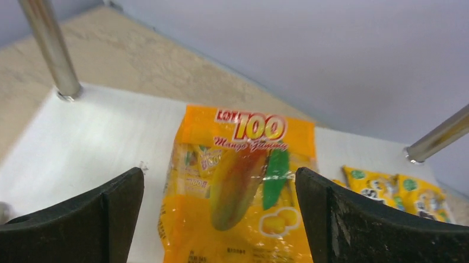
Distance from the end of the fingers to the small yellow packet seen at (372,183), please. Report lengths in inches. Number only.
8.6
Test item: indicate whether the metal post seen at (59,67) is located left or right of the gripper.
left
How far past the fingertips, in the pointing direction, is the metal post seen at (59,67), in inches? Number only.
6.0
